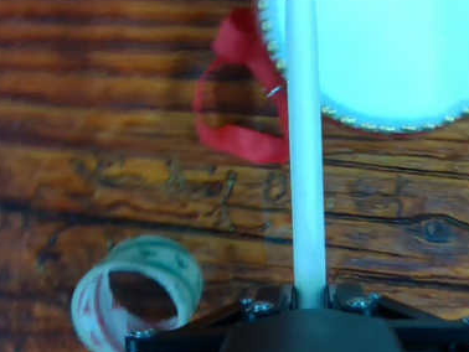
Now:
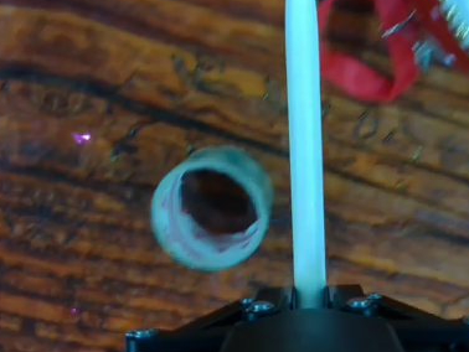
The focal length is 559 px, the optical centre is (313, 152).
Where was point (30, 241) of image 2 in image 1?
out of view
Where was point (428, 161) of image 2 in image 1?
[344, 209]
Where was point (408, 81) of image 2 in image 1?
hidden
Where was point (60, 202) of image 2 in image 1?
[2, 318]
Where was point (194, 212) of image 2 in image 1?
[128, 304]
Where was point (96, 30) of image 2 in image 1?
out of view
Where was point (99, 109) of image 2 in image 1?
[17, 224]
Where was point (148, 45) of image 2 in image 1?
[46, 155]
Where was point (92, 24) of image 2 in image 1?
out of view
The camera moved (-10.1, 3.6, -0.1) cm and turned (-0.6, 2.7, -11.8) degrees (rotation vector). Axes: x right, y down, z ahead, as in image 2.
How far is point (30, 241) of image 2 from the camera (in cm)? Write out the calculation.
In image 1: out of view, so can't triangulate
Depth by eye ≈ 48.0 cm
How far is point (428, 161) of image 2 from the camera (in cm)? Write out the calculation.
In image 1: (344, 209)
Lens distortion: small
Without the rotation = (344, 209) rotated by (0.6, -2.7, 11.8) degrees = (306, 205)
Disparity in x = 306 - 428 = -122 px
Pixels from centre = 306 - 313 = -7 px
Depth = (focal length · move right - pixels from centre · move ahead) / disparity = (559 · (-10.1) - (-7) · (-0.1)) / (-122) = (-5645.9 - 0.7) / (-122) = -5646.6 / (-122) = 46.3 cm
